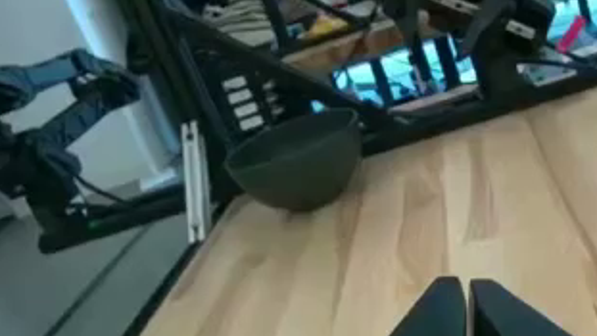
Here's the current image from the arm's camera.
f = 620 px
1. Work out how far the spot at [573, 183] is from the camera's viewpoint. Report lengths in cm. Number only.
50.3
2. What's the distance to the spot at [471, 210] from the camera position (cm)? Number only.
53.5
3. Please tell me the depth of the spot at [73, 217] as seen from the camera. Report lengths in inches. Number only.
34.6
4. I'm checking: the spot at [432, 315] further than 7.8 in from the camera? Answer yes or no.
no
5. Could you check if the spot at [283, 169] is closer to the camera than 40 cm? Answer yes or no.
no
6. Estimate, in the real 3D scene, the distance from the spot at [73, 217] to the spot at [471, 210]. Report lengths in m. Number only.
0.555
